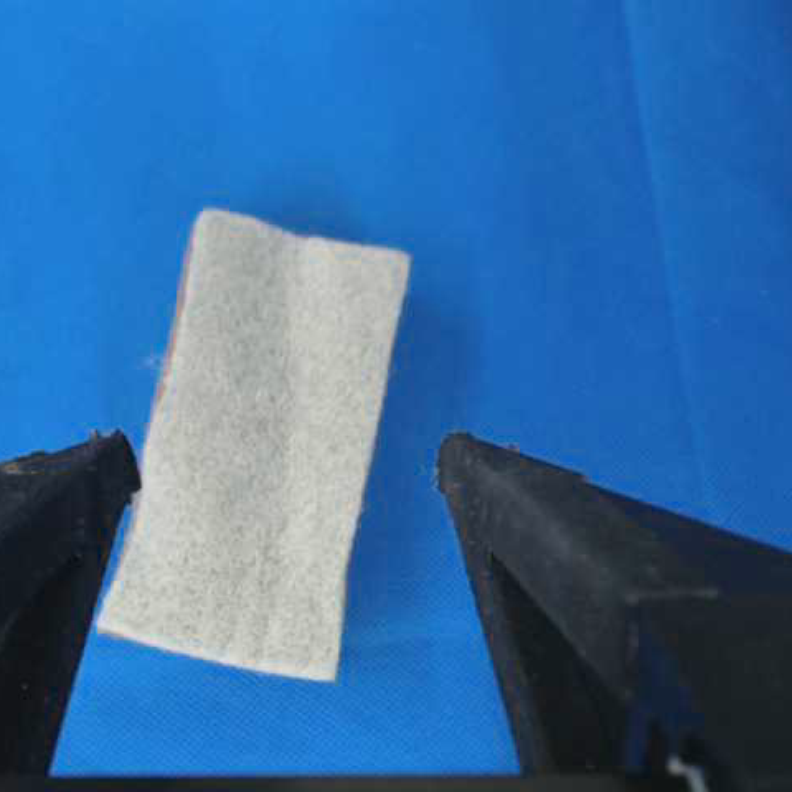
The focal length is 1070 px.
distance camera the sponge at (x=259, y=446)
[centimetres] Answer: From where the picture was taken, the sponge at (x=259, y=446) is about 25.6 cm away.
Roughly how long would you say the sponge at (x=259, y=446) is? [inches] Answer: Physically, the sponge at (x=259, y=446) is about 4.2 in in length.
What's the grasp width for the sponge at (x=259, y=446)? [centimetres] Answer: The physical width of the sponge at (x=259, y=446) comes out to 5.2 cm.
